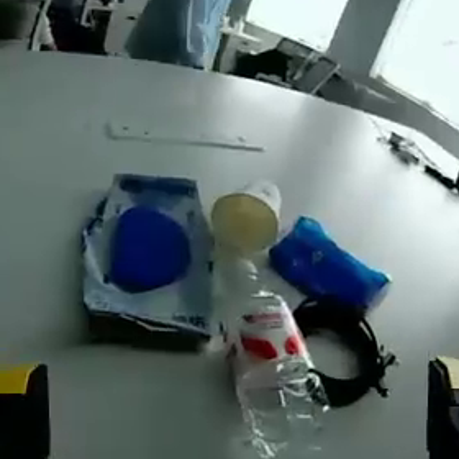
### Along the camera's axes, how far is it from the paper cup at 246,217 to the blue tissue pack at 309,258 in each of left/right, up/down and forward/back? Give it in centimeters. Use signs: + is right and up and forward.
[+7.3, -4.7, +1.7]

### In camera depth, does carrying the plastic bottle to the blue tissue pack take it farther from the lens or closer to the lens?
farther

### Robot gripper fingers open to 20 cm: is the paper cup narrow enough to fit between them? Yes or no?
yes

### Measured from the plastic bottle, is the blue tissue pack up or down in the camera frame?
up

